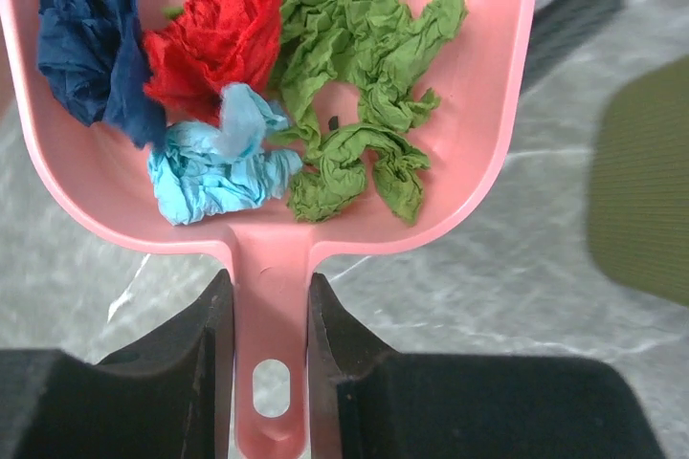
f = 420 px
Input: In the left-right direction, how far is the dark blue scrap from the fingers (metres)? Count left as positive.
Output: +0.048
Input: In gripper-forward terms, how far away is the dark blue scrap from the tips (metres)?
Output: 0.024
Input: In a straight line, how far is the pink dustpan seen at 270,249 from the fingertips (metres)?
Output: 0.021
